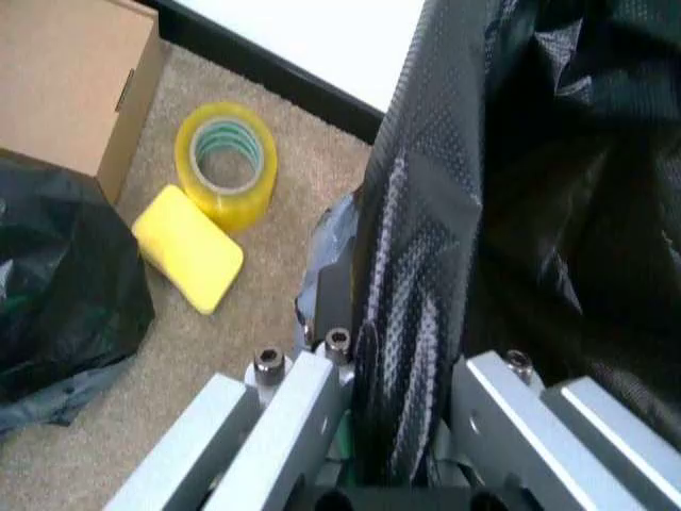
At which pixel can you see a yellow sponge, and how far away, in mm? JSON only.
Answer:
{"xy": [189, 247], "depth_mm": 386}

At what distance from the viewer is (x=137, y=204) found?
0.410 m

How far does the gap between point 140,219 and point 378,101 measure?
0.325 meters

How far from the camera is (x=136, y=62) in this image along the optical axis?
0.409m

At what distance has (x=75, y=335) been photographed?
0.274 m

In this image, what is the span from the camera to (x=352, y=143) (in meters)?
0.529

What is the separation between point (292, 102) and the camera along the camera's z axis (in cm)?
51.6

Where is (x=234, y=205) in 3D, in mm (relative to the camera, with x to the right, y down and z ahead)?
(-122, -46, 407)

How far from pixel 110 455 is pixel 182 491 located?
0.346 meters

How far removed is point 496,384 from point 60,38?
51.4 cm

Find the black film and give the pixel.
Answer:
(397, 319)

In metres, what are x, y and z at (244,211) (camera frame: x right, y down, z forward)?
(-0.113, -0.043, 0.416)

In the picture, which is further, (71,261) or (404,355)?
(71,261)

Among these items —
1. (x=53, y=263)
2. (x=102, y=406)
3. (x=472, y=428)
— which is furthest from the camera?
(x=102, y=406)

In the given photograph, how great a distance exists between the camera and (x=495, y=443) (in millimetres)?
76

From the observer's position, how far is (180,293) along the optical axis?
0.393 metres

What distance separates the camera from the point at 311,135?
51.1cm

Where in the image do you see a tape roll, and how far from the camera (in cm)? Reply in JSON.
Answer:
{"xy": [226, 160], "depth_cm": 45.6}

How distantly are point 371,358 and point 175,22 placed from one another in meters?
0.515

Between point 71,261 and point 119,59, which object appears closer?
point 71,261
